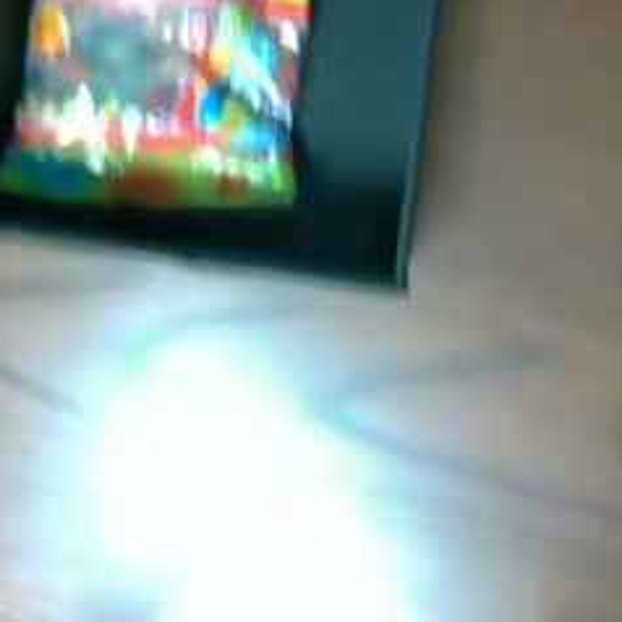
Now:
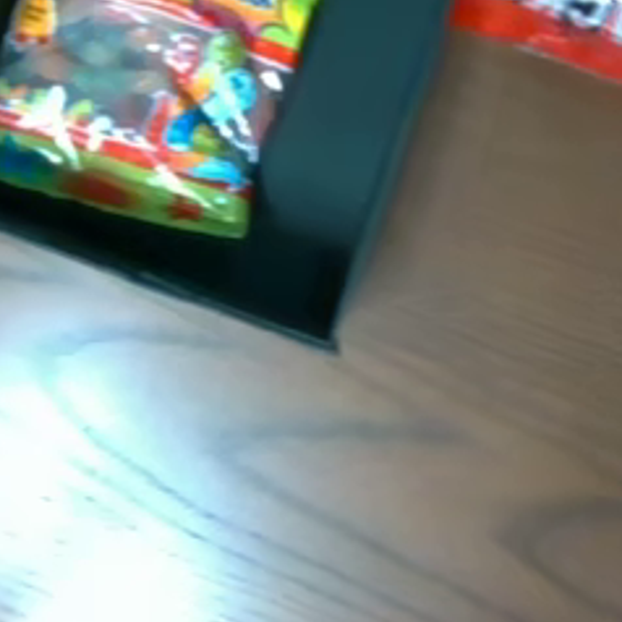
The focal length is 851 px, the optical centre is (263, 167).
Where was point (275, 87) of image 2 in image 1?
[294, 45]
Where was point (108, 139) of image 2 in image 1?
[143, 134]
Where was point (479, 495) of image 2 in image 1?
[588, 408]
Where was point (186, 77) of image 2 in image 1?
[205, 55]
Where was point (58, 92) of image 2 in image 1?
[85, 100]
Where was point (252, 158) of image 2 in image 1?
[286, 120]
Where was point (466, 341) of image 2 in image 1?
[542, 256]
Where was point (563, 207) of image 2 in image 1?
[614, 100]
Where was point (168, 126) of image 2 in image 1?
[197, 108]
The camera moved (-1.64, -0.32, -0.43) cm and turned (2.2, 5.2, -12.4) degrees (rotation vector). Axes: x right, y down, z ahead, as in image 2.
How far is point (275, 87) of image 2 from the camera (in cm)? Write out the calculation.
Same point in image 1: (294, 45)
Lens distortion: small
Without the rotation = (294, 45) rotated by (-2.2, -5.2, 12.4) degrees = (239, 79)
Disparity in x = 239 − 275 = -36 px
Pixels from centre = 239 − 263 = -24 px
Depth = (focal length × move right − pixels from centre × move ahead) ÷ disparity = (851 × (-1.64) − (-24) × (-0.43)) ÷ (-36) = (-1395.64 − 10.32) ÷ (-36) = -1405.96 ÷ (-36) = 39.1 cm
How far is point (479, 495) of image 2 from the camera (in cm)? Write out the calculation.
Same point in image 1: (588, 408)
Lens distortion: small
Without the rotation = (588, 408) rotated by (-2.2, -5.2, 12.4) degrees = (445, 492)
Disparity in x = 445 − 479 = -34 px
Pixels from centre = 445 − 263 = 182 px
Depth = (focal length × move right − pixels from centre × move ahead) ÷ disparity = (851 × (-1.64) − 182 × (-0.43)) ÷ (-34) = (-1395.64 − (-78.26)) ÷ (-34) = -1317.38 ÷ (-34) = 38.7 cm
